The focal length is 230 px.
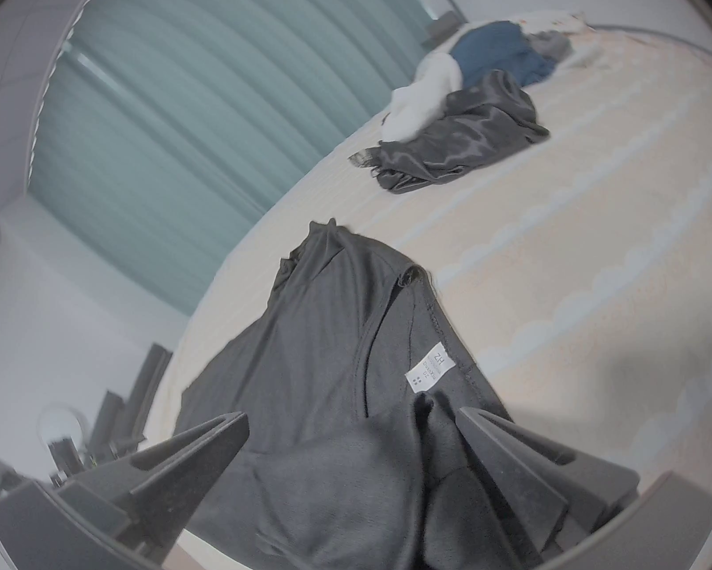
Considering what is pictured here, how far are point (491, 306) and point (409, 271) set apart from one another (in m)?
0.072

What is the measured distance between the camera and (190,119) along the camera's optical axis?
1.083 meters

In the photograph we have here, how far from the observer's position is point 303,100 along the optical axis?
1.155 m

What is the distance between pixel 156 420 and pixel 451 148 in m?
1.078

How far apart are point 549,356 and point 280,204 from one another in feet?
3.943

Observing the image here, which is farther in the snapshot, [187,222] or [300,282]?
[187,222]

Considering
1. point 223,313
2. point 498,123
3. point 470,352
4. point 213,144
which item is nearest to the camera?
point 470,352

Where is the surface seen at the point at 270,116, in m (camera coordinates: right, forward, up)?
(-0.517, 1.191, 1.052)

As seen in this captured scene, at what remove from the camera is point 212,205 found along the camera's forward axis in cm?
150.4

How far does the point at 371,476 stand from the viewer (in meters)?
0.103

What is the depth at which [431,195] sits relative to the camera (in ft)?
0.833

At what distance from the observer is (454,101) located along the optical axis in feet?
0.712

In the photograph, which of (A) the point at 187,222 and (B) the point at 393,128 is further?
(A) the point at 187,222

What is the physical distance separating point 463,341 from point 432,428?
0.057 meters

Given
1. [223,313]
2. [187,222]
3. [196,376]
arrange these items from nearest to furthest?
[196,376]
[223,313]
[187,222]

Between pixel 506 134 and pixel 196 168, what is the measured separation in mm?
1810

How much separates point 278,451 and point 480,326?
191 millimetres

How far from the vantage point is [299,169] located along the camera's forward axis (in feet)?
4.735

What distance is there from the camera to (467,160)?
0.732ft

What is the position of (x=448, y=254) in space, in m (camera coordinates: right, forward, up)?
(0.078, 0.186, 0.026)

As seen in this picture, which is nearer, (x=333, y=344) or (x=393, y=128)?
(x=333, y=344)

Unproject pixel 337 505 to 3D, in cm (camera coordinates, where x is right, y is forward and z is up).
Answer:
(-1.0, 10.2, -13.2)

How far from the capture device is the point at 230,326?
0.468m
